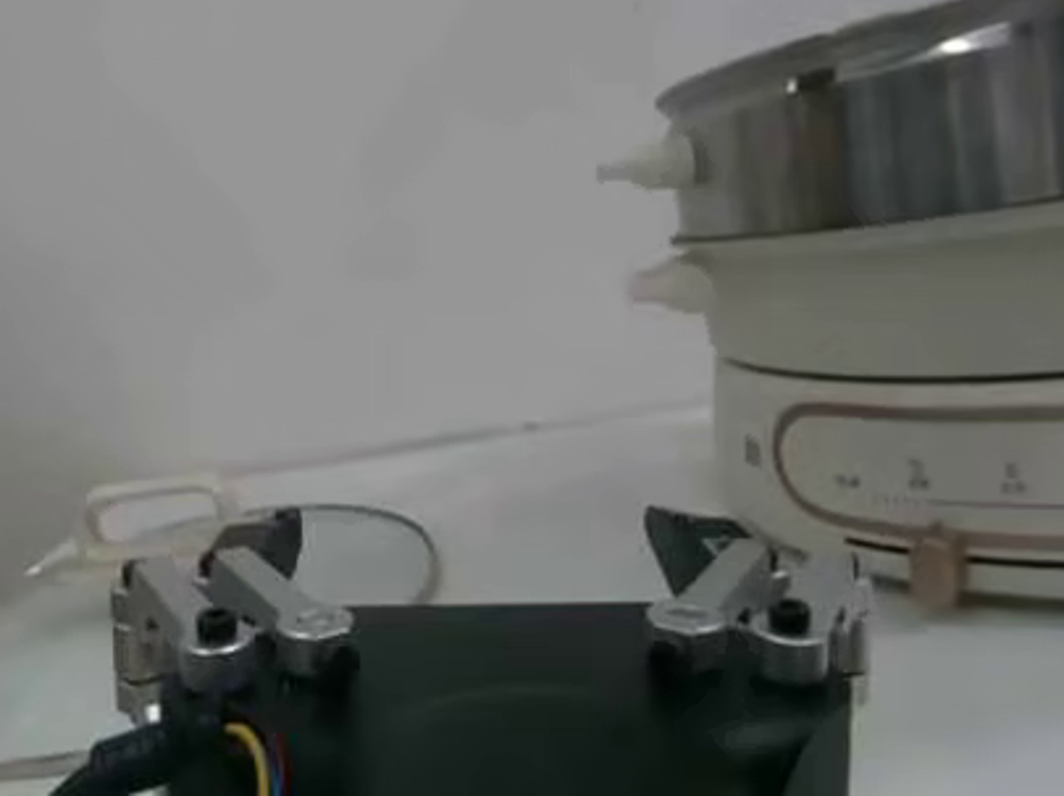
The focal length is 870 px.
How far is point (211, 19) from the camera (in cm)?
69.8
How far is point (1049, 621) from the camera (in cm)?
30.4
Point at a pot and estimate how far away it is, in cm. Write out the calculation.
Pixel: (1002, 408)
Edge pixels: (931, 3), (945, 607)
Span in pixels = sqrt((945 - 931)**2 + (607 - 3)**2) = 604 px
Actual span ~ 21.1 cm
Depth = focal length * actual span / span in pixels = 870 * 21.1 / 604 = 30.4 cm
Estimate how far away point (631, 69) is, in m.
0.690
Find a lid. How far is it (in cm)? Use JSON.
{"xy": [56, 647], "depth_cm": 44.0}
